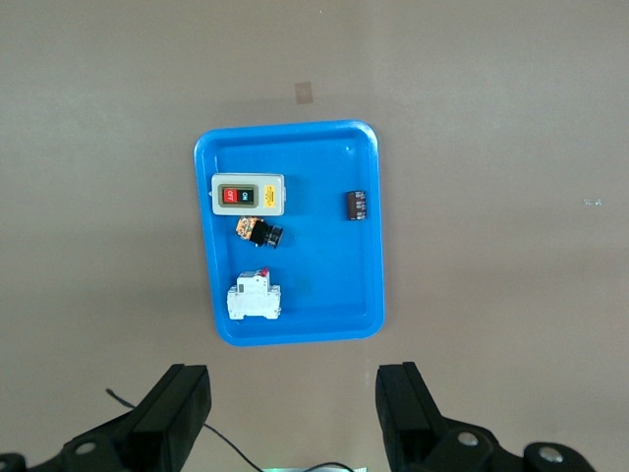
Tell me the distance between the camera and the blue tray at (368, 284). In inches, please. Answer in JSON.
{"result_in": 23.9}
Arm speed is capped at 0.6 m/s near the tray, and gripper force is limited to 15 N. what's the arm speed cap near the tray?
0.6 m/s
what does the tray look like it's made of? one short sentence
It looks like smooth moulded plastic.
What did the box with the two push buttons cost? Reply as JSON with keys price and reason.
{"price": null, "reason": "can't tell the price from a photo"}
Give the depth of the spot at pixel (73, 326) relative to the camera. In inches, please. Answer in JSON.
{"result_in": 24.6}
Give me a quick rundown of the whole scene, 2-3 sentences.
A blue tray sits on a plain beige-grey surface, holding a grey switch box with red and black buttons, a black-and-orange part with a knob-like end, a white breaker-like module and a small dark cylinder. Two black gripper fingers come in from the bottom edge. A thin black cable runs between them, and there's a small brown patch on the surface above the tray.
